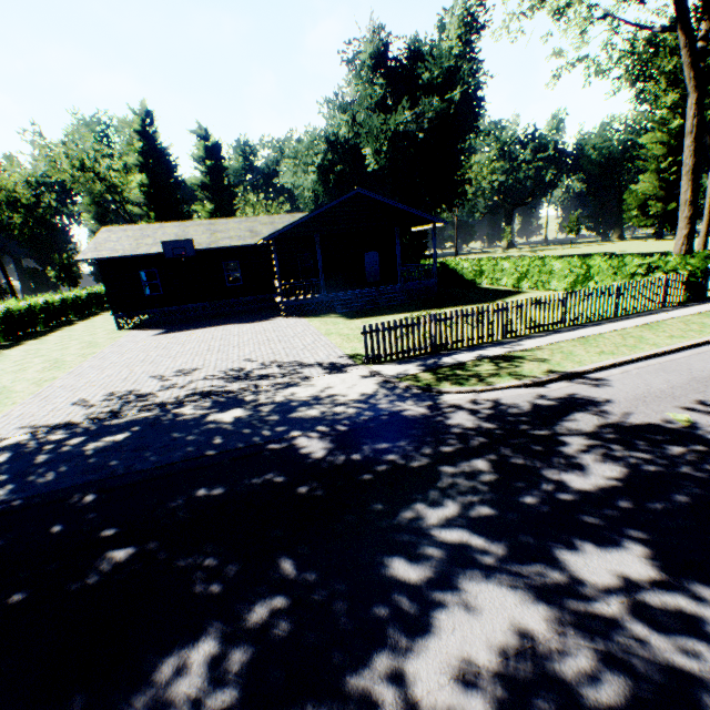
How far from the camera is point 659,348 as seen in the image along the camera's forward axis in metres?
9.45

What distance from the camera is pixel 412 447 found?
244 inches

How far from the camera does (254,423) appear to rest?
302 inches

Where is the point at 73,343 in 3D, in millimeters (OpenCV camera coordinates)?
(-15757, -653, 19891)

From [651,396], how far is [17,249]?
109256 millimetres

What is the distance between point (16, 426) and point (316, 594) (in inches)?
384

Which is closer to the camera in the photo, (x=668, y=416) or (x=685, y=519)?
(x=685, y=519)

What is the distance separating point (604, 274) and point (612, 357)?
10187 mm

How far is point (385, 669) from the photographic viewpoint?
2994mm

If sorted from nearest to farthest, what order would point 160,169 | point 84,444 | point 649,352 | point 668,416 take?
1. point 668,416
2. point 84,444
3. point 649,352
4. point 160,169

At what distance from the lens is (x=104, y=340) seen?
65.4 ft

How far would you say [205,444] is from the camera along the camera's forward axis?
6992mm

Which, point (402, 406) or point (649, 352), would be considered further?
point (649, 352)

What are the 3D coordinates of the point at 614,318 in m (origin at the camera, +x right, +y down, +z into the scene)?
(9.42, -1.31, 12.91)

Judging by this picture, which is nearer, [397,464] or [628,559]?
[628,559]

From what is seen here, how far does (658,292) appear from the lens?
13789 millimetres

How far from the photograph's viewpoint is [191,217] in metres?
52.5

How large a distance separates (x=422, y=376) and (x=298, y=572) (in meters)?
6.06

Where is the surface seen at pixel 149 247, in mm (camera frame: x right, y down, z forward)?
(-12644, -6578, 21812)

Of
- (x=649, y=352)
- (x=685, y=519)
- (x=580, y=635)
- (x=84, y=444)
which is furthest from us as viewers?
(x=649, y=352)

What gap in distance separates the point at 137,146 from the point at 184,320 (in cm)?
3821

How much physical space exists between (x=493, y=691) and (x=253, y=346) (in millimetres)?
13468

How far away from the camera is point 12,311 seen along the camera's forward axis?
23.9 meters
